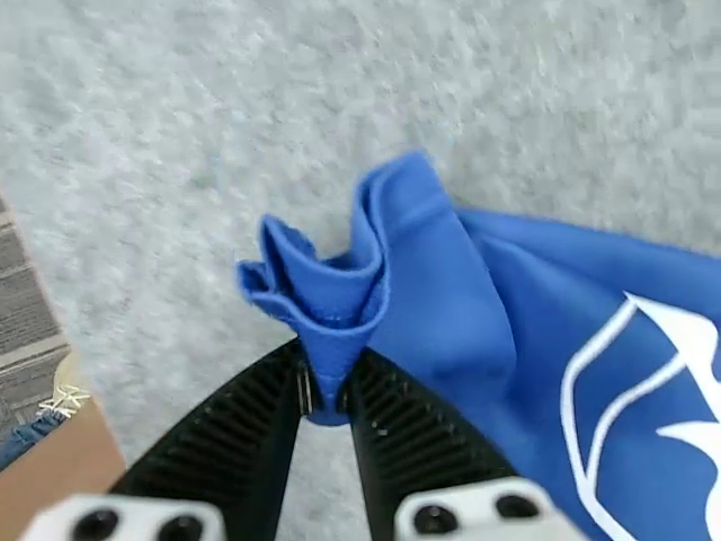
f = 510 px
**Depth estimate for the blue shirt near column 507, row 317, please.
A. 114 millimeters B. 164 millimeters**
B. 164 millimeters

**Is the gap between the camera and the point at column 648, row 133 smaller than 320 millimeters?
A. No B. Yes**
B. Yes

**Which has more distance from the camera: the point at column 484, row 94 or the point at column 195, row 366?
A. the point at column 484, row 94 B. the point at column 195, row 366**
B. the point at column 195, row 366

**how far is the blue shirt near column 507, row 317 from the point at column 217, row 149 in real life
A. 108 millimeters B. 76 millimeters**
A. 108 millimeters

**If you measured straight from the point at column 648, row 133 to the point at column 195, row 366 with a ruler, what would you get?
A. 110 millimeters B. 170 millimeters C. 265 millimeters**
B. 170 millimeters

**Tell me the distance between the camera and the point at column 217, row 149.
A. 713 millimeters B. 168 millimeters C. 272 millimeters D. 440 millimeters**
B. 168 millimeters

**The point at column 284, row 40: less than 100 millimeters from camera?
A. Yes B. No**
B. No

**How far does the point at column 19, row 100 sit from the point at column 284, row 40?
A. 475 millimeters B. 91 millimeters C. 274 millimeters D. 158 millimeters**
B. 91 millimeters

